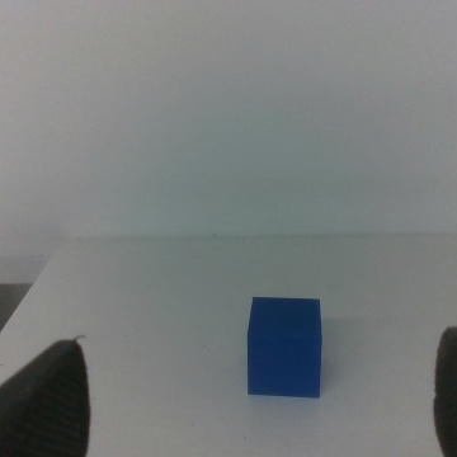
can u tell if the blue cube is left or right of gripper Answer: Right, I think.
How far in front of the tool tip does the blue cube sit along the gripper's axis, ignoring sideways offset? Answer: 9.9 in more.
